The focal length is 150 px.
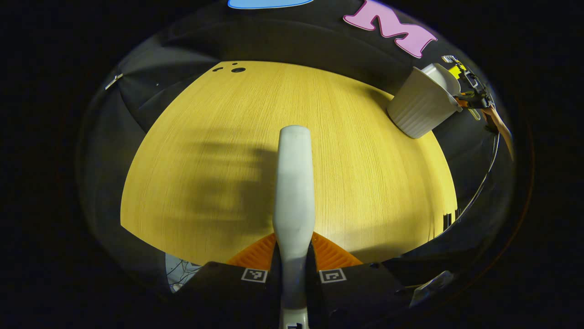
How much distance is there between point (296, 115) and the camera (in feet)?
1.04

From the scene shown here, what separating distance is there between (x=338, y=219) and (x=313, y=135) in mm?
191

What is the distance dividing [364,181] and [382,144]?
147mm

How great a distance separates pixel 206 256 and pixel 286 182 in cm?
18.8

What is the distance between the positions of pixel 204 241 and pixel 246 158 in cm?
17.3

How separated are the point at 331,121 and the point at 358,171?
152 millimetres

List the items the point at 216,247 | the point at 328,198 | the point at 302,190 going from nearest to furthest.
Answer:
the point at 302,190
the point at 216,247
the point at 328,198

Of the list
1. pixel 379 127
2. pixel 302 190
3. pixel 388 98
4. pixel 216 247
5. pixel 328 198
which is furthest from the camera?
pixel 388 98

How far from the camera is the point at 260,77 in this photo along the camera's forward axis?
0.39 meters

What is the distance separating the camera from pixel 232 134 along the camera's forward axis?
0.26 meters

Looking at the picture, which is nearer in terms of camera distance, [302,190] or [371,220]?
[302,190]

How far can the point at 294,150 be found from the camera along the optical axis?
13.8 cm

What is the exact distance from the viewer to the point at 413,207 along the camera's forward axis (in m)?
0.25

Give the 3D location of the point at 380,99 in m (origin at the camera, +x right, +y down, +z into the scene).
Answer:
(0.368, -0.315, 0.462)

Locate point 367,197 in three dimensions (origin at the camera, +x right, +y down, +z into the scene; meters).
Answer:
(0.144, 0.064, 0.243)

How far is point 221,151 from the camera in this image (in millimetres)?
242

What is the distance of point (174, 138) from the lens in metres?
0.24

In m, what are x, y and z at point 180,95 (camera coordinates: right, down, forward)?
(-0.351, -0.258, 0.308)

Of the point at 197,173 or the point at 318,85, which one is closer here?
the point at 197,173

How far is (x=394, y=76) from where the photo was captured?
16.44 inches

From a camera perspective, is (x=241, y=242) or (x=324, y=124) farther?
(x=324, y=124)

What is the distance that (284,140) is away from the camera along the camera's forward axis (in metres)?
0.14

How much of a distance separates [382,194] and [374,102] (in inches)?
15.95
